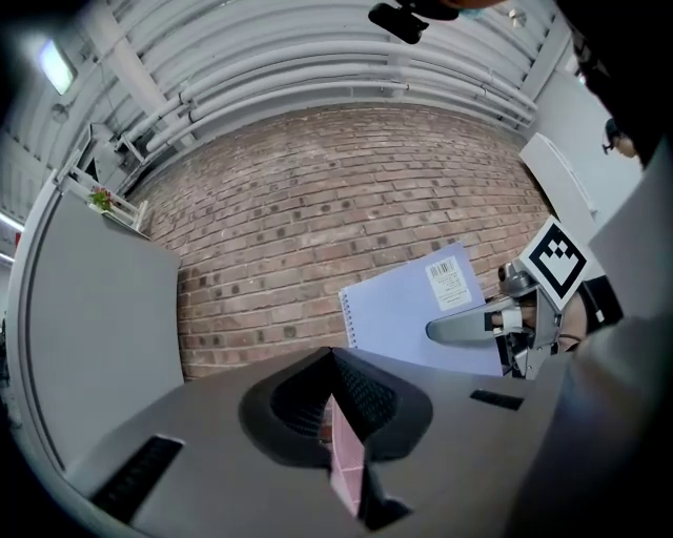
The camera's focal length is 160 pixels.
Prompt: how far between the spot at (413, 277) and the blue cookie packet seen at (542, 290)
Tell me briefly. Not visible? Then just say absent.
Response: absent

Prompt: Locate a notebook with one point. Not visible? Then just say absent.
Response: (415, 310)

